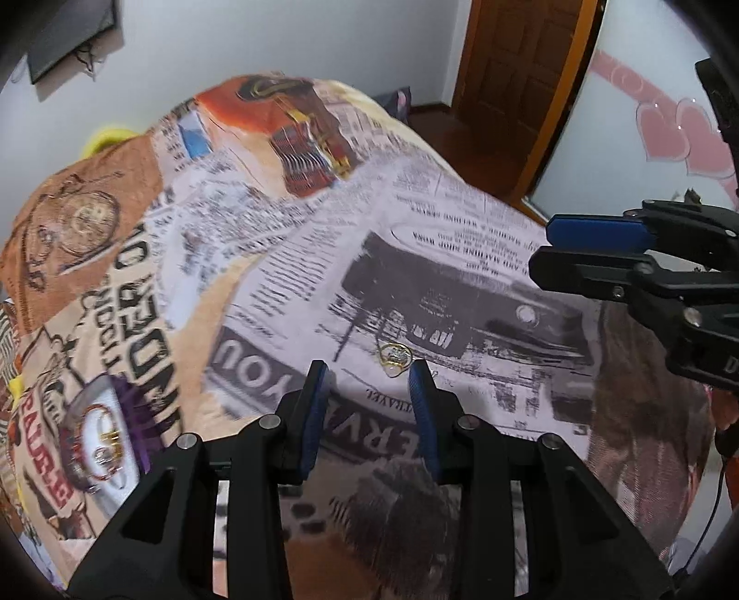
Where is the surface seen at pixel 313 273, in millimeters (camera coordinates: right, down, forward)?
(-34, -15, 169)

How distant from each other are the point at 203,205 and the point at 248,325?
0.173 m

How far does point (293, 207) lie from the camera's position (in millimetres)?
227

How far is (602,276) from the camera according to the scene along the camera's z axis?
2.92 inches

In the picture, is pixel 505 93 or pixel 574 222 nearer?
pixel 574 222

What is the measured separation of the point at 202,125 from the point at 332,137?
295mm

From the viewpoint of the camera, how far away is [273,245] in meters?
0.183

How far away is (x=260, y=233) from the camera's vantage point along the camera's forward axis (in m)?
0.192

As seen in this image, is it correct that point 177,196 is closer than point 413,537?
No

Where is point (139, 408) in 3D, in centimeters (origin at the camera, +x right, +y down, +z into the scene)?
(-15.3, 7.3, 13.1)

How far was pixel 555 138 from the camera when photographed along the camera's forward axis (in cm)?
76.8

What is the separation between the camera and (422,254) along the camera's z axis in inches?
7.76

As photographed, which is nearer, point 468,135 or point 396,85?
point 396,85

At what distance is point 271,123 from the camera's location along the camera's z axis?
1.310ft

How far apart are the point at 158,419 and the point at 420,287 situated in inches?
7.90

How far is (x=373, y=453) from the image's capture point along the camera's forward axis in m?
0.115

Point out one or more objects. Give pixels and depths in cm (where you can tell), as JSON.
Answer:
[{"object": "newspaper-print bedspread", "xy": [462, 259], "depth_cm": 19.4}, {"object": "small gold ring", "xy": [394, 358]}, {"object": "brown door", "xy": [522, 69]}, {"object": "purple-rimmed jewelry tray", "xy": [104, 436]}]

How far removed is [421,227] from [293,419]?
0.568ft
